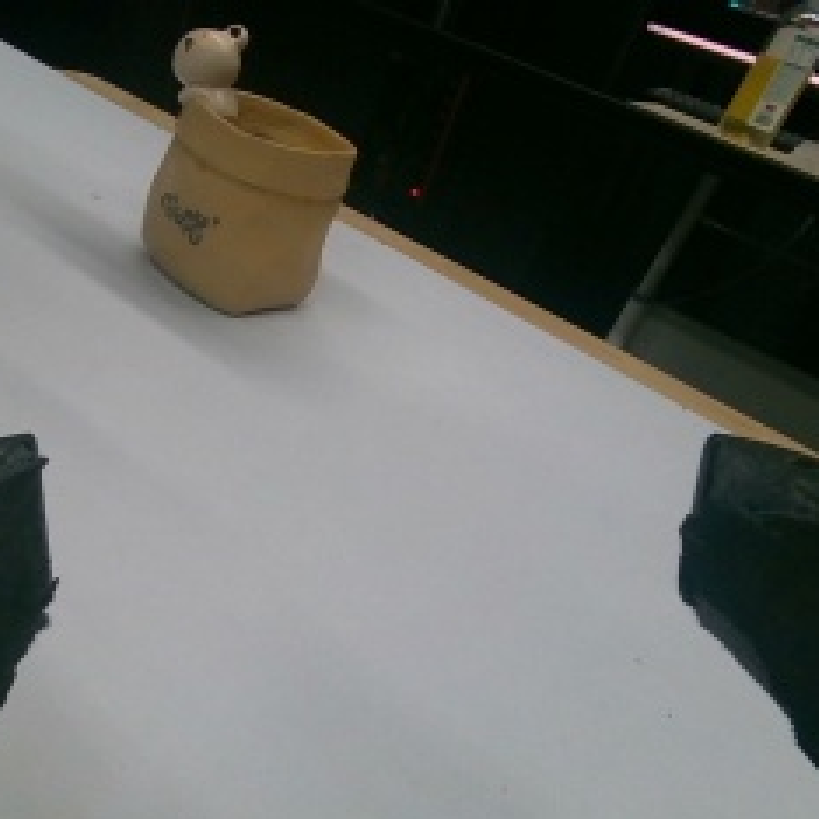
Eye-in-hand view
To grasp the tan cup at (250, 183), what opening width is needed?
Just about 80 mm.
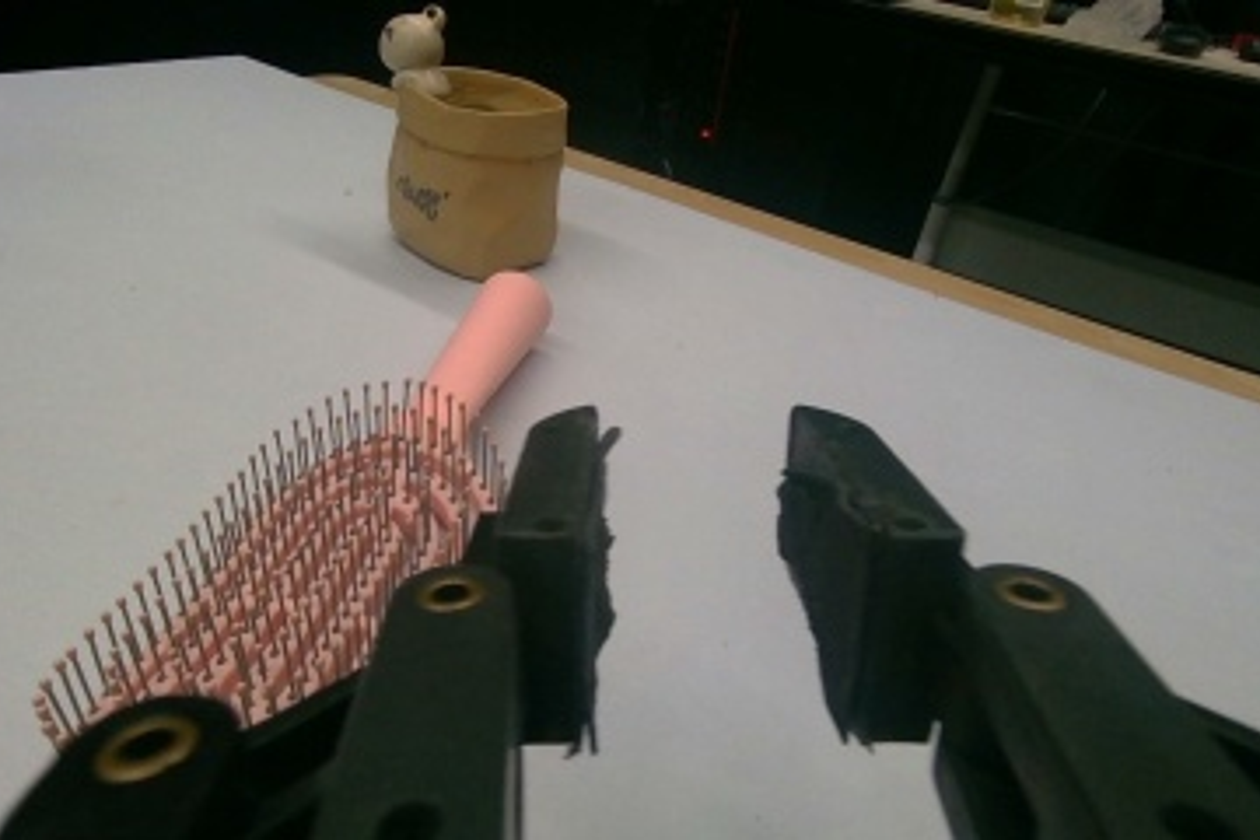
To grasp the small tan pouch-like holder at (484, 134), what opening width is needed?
Just about 77 mm.
